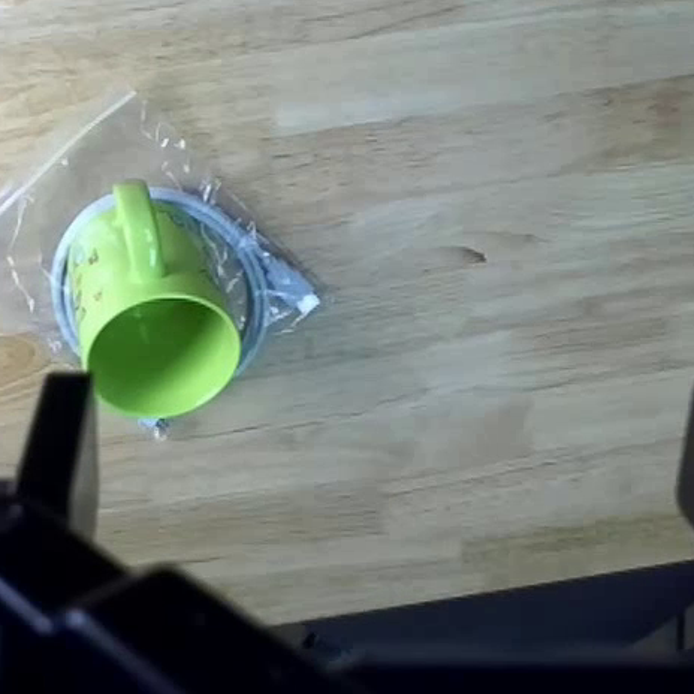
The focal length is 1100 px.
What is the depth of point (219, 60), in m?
0.62
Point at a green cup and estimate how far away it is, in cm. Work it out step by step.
Position in the image: (156, 325)
Edge pixels: (101, 213), (188, 410)
Apparent span = sqrt((188 - 101)**2 + (410 - 213)**2) = 215 px
Real span ~ 12.2 cm
Distance from the camera = focal length * real span / apparent span = 1100 * 12.2 / 215 = 62.4 cm
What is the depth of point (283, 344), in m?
0.70
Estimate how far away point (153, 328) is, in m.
0.66
